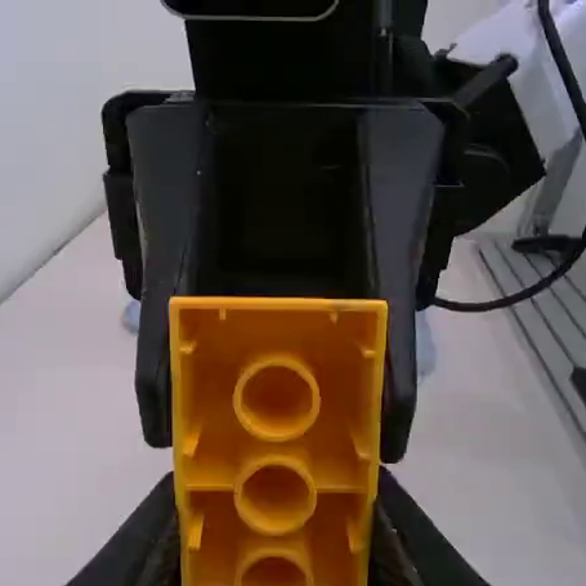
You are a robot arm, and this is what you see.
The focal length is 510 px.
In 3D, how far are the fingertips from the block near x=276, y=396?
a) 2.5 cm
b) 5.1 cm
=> a) 2.5 cm
